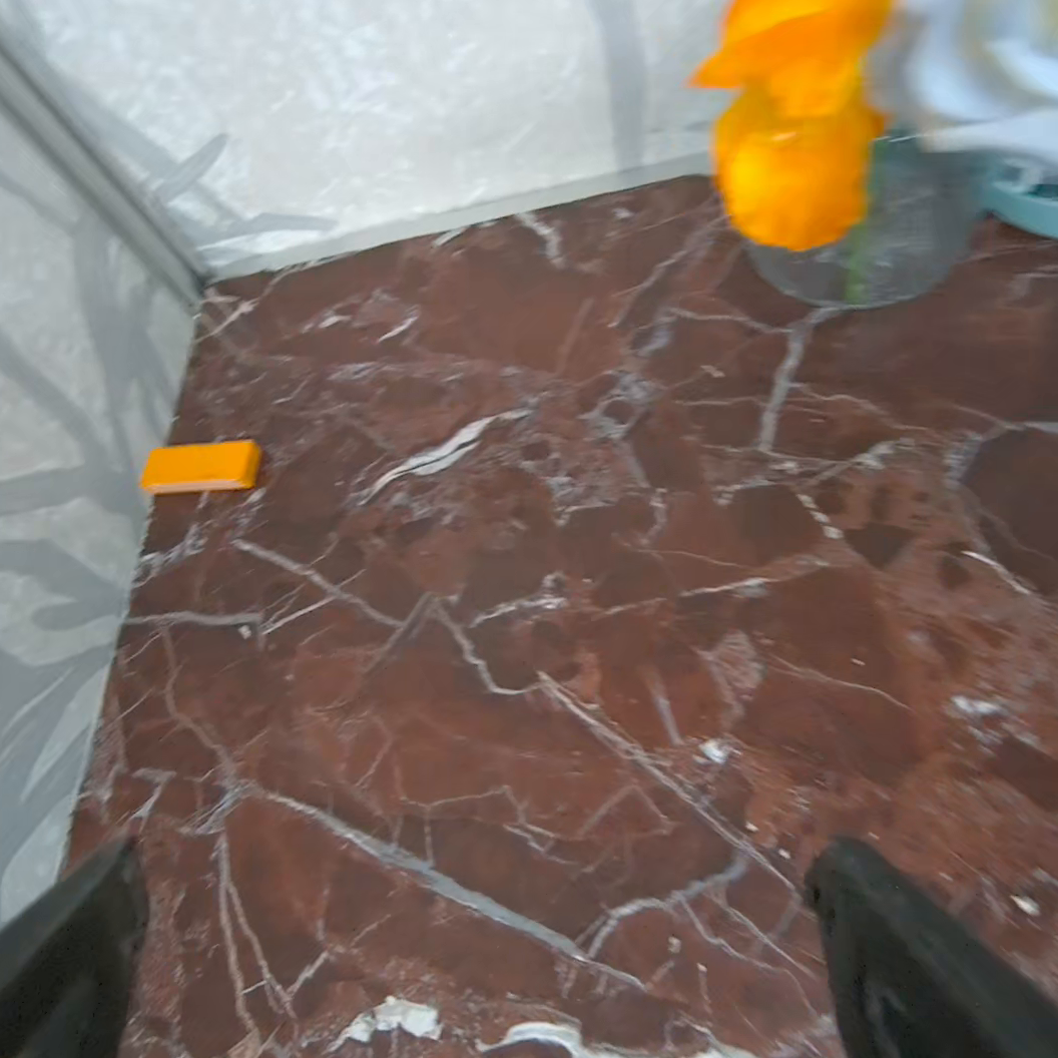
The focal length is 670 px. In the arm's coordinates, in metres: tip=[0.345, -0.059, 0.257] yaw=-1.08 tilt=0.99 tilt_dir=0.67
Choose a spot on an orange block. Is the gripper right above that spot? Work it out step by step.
Orange block: at (200, 468)
Spot straight below the gripper: (625, 879)
Gap right in the image ≈ -0.268 m
Gap up in the image ≈ 0.239 m
Image right, in the arm's axes = (cos(yaw), sin(yaw)) = (cos(-1.08), sin(-1.08)) = (0.471, -0.882)
Image up, in the arm's axes = (-sin(yaw), cos(yaw)) = (0.882, 0.471)
Move = gap right × image right + gap up × image up = -0.268 × (0.471, -0.882) + 0.239 × (0.882, 0.471) = (0.085, 0.349) m
Target = tip + move = (0.345, -0.059) + (0.085, 0.349) = (0.430, 0.290) m
Length of the move = √(0.085² + 0.349²) = 0.359 m
Lined up (within 0.02 m)? 0.359 ≥ 0.02, so no
